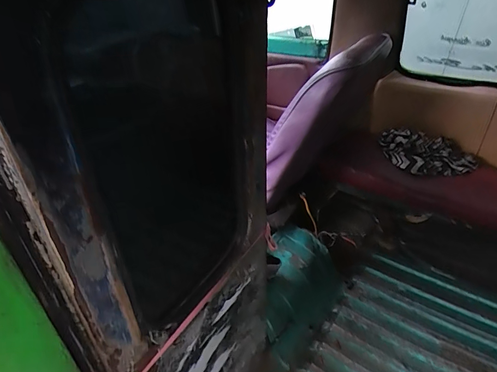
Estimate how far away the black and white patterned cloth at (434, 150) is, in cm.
114.1
